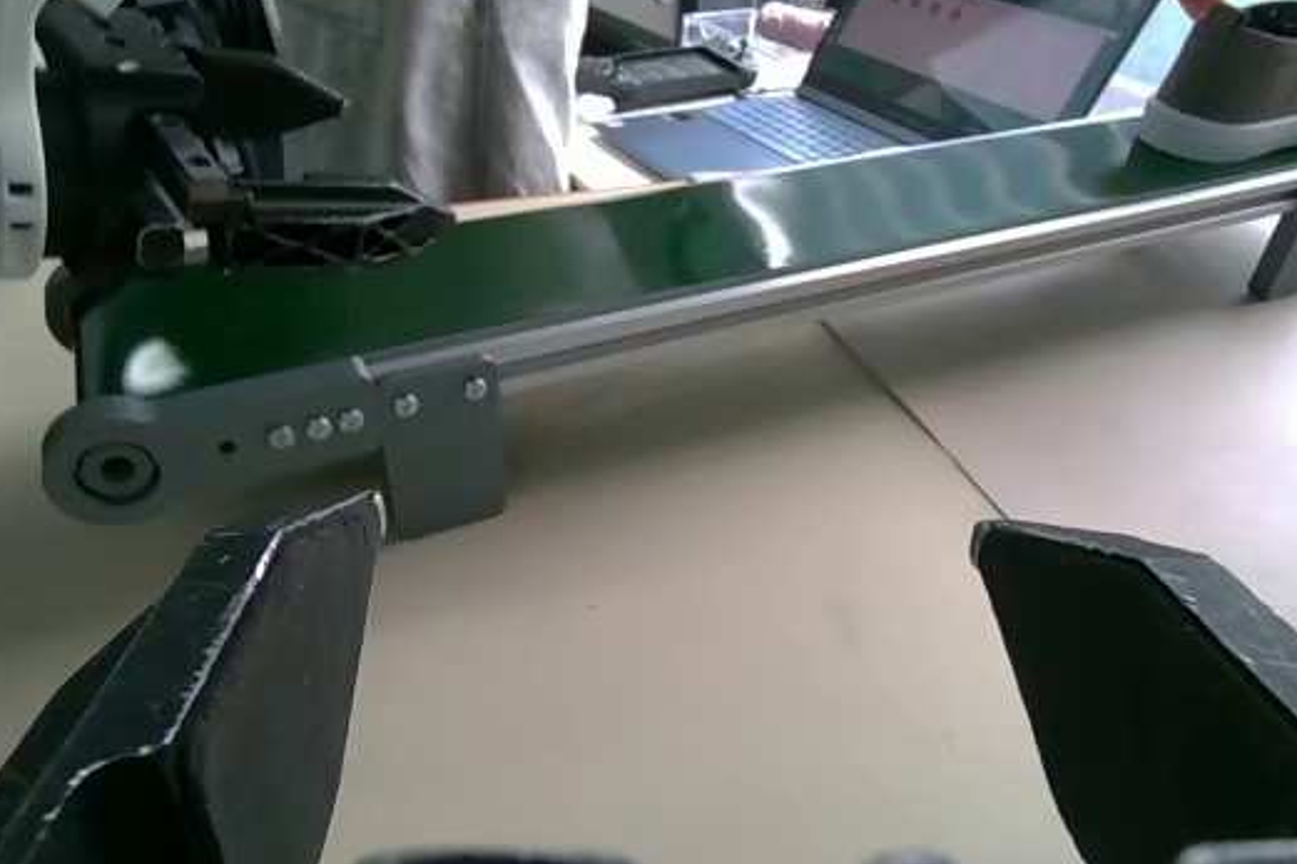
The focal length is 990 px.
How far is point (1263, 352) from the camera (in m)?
0.402
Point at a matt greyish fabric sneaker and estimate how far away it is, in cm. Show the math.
Position in the image: (1280, 75)
Edges: (1269, 3), (1283, 147)
Size in pixels = sqrt((1283 - 1269)^2 + (147 - 3)^2) = 145 px
Real size: about 5.7 cm
Depth = focal length * real size / size in pixels = 990 * 5.7 / 145 = 38.9 cm
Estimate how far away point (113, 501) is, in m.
0.240
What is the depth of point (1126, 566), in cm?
7.7
